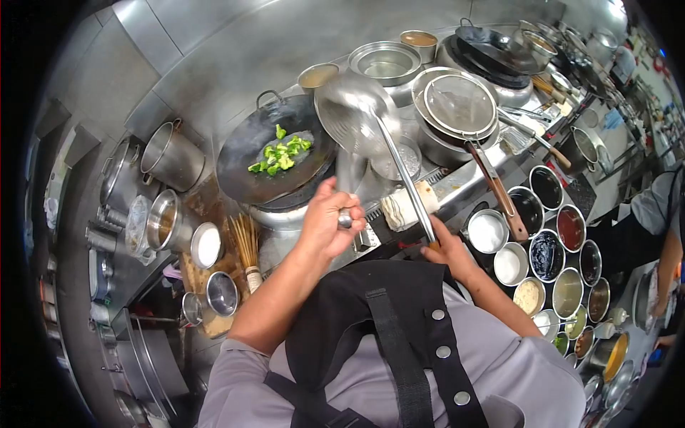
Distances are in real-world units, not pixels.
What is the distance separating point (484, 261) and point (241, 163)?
813 mm

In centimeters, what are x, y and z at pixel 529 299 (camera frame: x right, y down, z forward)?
(48.8, 26.0, 46.5)

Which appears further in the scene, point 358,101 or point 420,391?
point 358,101

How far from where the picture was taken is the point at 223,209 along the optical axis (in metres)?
0.73

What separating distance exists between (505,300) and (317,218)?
1.229 ft

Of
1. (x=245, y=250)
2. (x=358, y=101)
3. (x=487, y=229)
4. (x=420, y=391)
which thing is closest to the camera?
(x=420, y=391)

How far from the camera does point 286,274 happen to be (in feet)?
0.97

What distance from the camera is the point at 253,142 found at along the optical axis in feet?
2.23

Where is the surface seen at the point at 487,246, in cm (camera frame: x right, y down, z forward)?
(34.0, 10.0, 52.7)

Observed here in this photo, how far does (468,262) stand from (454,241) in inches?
2.02

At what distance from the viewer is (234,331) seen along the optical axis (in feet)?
0.91

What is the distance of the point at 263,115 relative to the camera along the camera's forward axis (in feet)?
2.32

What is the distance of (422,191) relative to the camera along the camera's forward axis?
0.60m

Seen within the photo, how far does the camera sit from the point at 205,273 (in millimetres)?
649

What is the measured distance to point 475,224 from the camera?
0.55 meters

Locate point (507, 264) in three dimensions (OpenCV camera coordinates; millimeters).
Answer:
(418, 156, 523)

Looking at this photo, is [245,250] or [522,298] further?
[245,250]

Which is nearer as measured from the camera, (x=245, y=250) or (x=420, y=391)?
(x=420, y=391)

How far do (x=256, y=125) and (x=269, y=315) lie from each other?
26.27 inches

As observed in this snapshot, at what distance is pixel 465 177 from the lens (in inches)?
26.12

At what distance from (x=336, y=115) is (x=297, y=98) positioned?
1.030ft

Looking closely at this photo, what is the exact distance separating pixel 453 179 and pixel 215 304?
2.937 ft

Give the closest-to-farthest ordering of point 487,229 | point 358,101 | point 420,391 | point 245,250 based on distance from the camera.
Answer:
point 420,391 < point 358,101 < point 487,229 < point 245,250
